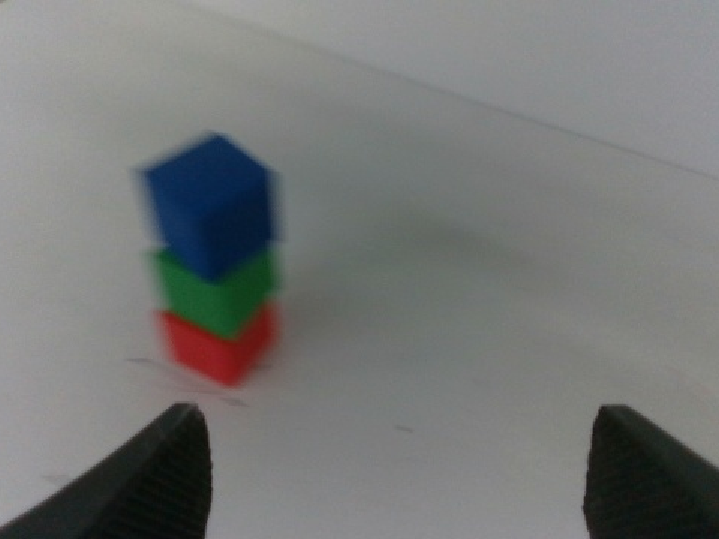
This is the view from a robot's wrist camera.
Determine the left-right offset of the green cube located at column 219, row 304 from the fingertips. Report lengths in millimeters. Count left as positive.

86

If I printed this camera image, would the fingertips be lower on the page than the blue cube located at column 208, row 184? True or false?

True

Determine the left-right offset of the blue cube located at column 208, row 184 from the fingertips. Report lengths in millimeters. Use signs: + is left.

86

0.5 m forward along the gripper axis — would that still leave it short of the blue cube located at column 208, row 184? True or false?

False

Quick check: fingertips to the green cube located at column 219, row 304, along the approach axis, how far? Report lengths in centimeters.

23.7

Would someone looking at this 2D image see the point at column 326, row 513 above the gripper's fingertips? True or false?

False

